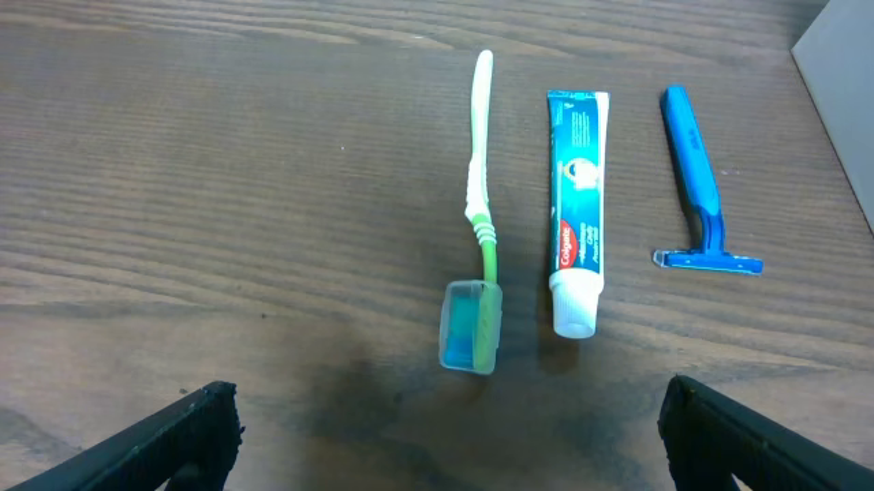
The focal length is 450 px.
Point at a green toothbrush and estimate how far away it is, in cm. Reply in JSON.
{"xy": [474, 298], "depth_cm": 18.2}
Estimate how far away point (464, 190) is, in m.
0.22
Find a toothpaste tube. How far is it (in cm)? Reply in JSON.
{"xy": [578, 108], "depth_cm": 23.3}
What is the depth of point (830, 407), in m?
0.17
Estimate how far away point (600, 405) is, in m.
0.17
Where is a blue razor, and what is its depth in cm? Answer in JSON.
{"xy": [708, 258], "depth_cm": 19.3}
